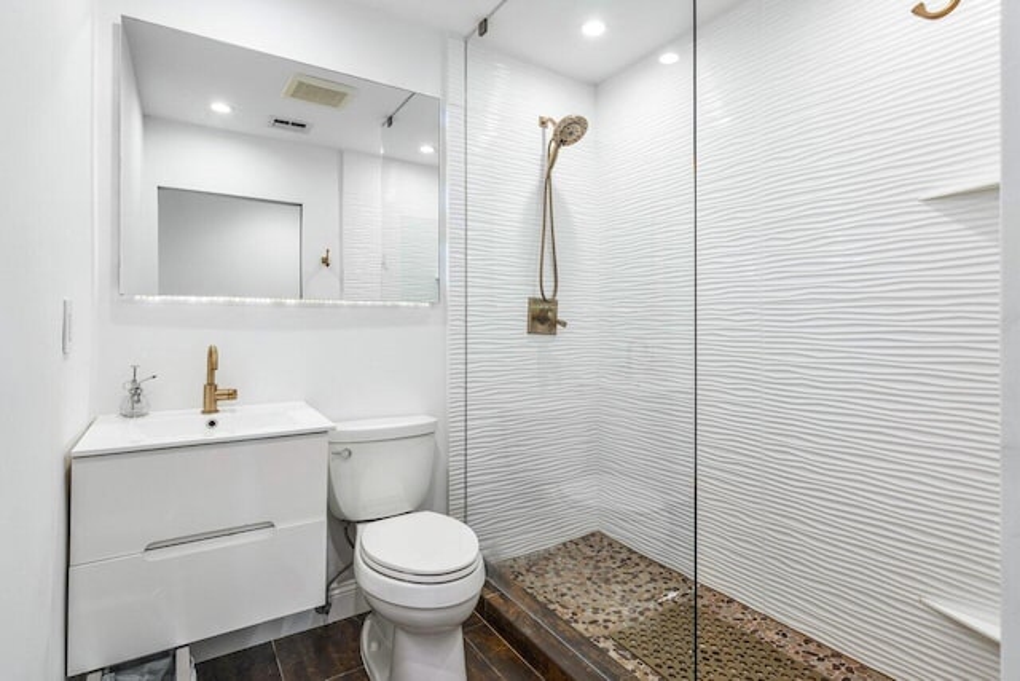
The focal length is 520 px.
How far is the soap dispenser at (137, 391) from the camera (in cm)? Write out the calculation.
Endpoints: (138, 365), (125, 417)
True size ≈ 16.9 cm
Size in the image = √((138 - 125)² + (417 - 365)²) = 54 px
Distance = focal length × true size / size in the image = 520 × 16.9 / 54 = 162.7 cm
